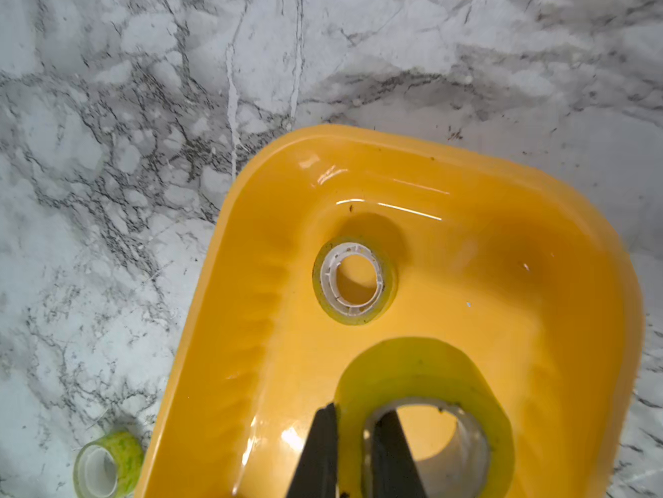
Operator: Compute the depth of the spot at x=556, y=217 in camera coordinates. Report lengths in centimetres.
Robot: 11.6 cm, roughly.
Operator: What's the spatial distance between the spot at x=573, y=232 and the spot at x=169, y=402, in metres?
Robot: Best guess: 0.179 m.
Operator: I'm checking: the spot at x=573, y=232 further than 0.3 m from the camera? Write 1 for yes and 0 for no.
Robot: 0
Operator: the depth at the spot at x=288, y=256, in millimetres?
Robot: 203 mm or so.
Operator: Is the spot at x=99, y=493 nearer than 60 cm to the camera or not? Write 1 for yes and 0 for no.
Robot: 1
